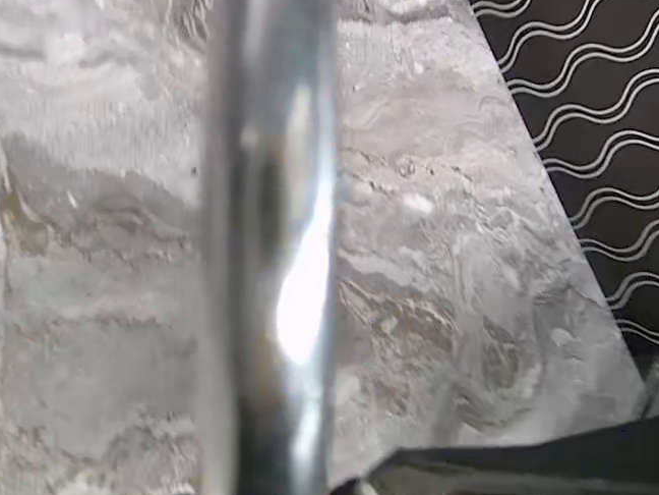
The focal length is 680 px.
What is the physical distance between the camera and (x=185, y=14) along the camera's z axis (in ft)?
1.258

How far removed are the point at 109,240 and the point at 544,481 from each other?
8.71 inches

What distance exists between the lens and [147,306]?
32.6cm

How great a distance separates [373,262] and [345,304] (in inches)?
1.60

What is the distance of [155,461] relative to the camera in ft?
1.029

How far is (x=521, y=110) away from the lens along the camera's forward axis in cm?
70.2

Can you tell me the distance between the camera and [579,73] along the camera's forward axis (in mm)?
652

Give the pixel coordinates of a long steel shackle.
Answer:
(268, 215)

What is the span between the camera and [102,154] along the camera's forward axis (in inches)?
12.79

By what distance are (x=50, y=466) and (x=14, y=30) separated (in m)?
0.184

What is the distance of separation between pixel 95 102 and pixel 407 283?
23.6 centimetres

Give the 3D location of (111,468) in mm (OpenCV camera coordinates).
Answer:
(-95, 85, 298)

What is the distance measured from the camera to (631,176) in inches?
25.88

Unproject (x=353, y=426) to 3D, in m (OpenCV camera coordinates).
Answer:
(0.011, 0.091, 0.405)

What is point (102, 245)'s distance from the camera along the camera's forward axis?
315 millimetres
